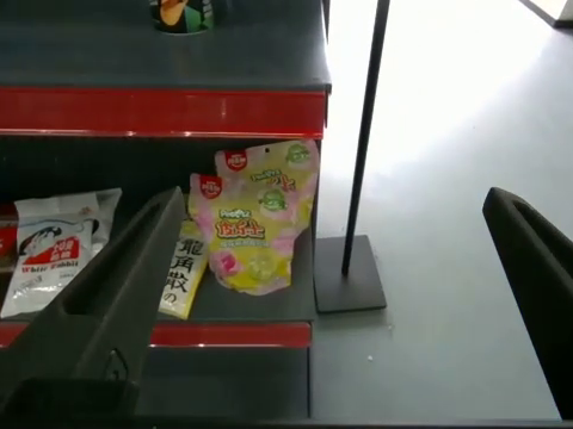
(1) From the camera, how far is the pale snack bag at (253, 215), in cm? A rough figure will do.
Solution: 60cm.
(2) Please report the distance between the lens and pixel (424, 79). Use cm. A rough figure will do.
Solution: 215cm.
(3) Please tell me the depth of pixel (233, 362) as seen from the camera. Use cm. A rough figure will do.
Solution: 102cm.
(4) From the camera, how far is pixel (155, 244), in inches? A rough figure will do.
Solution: 4in.
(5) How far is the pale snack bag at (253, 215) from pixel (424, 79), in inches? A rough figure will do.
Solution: 75in.
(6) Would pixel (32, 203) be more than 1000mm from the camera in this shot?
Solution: Nope.
